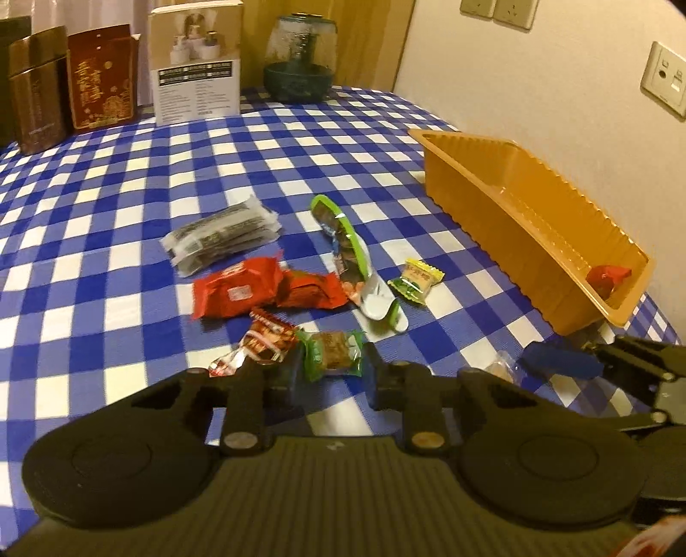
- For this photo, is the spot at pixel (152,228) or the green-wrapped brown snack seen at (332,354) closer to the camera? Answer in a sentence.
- In the depth comparison of the spot at pixel (152,228) and the green-wrapped brown snack seen at (332,354), the closer one is the green-wrapped brown snack seen at (332,354).
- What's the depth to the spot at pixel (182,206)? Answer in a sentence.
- Seen from the camera, the spot at pixel (182,206) lies at a depth of 0.270 metres.
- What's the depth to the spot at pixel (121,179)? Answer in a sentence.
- Looking through the camera, the spot at pixel (121,179) is about 0.288 metres away.
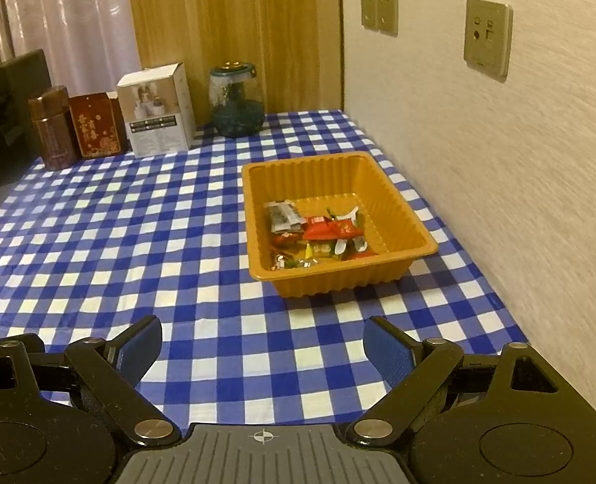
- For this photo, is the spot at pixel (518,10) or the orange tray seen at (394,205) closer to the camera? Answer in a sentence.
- In the depth comparison of the spot at pixel (518,10) and the orange tray seen at (394,205), the closer one is the spot at pixel (518,10).
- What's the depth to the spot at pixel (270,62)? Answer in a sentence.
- Seen from the camera, the spot at pixel (270,62) lies at a depth of 0.867 metres.
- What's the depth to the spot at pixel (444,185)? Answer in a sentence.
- Looking through the camera, the spot at pixel (444,185) is about 0.549 metres away.
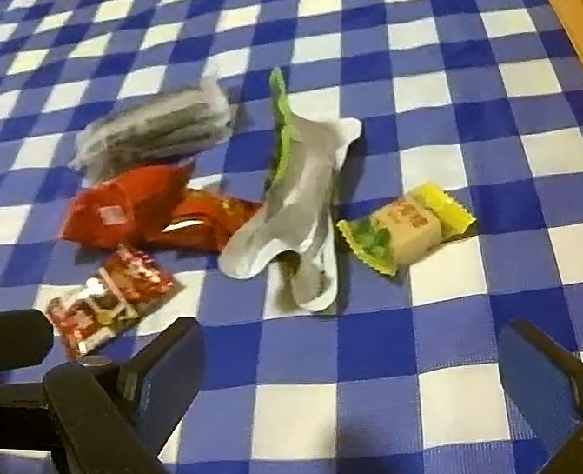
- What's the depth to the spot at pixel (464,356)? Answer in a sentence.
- Seen from the camera, the spot at pixel (464,356) lies at a depth of 0.214 metres.
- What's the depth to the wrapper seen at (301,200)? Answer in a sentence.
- Looking through the camera, the wrapper seen at (301,200) is about 0.253 metres away.
